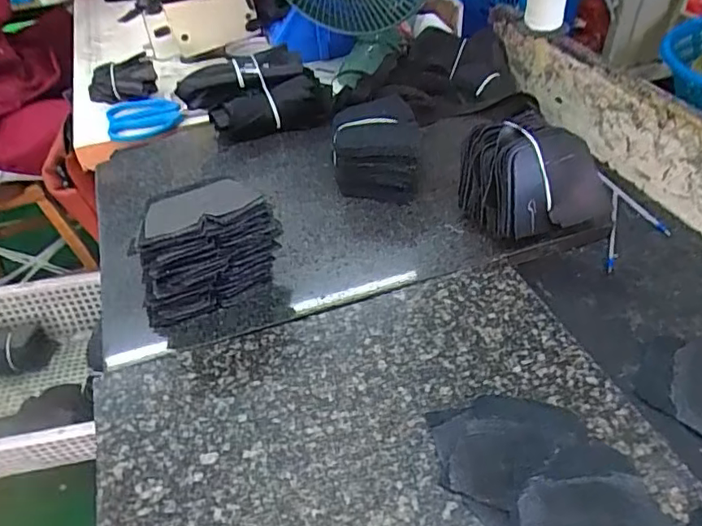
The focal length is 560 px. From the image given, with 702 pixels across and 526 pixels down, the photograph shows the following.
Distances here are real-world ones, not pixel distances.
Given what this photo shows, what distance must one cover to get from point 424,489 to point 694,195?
0.41 metres

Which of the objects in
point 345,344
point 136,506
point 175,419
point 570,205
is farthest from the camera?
point 570,205

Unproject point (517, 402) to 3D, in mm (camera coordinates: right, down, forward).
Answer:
(114, 95, 378)

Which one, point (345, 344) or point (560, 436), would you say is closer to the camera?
point (560, 436)

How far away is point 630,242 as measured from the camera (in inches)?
20.91

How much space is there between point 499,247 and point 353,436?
23.0 cm

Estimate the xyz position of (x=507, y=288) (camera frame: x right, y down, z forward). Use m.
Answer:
(0.131, 0.021, 0.466)

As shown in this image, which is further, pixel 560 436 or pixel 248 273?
pixel 248 273

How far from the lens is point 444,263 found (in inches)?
19.44

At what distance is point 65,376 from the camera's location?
1.01m

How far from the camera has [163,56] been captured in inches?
35.93

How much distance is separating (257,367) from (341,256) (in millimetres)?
139

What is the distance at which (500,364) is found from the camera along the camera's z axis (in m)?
0.41

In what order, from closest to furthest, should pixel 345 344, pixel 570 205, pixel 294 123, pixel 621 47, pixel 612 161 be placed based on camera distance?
pixel 345 344
pixel 570 205
pixel 612 161
pixel 294 123
pixel 621 47

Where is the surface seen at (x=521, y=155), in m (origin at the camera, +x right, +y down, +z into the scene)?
(0.149, -0.094, 0.487)

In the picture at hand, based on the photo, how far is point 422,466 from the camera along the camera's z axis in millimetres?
351

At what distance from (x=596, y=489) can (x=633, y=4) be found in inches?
101.18

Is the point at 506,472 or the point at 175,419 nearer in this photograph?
the point at 506,472

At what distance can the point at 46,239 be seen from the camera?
1457mm

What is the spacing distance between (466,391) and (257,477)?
0.501 ft

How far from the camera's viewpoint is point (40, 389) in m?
1.00

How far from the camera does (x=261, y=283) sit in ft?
1.55

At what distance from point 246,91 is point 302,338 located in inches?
13.42
